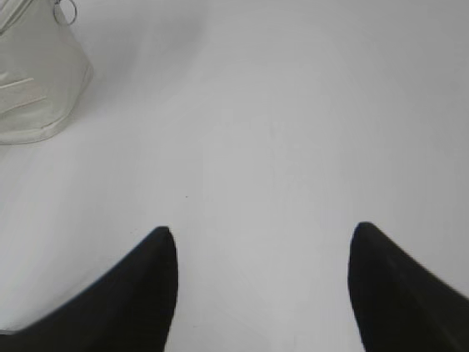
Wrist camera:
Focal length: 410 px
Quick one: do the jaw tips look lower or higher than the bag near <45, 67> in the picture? The jaw tips are lower in the picture.
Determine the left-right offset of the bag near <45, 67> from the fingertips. 20.2 cm left to line up with the bag near <45, 67>.
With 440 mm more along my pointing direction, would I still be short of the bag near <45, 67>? No.
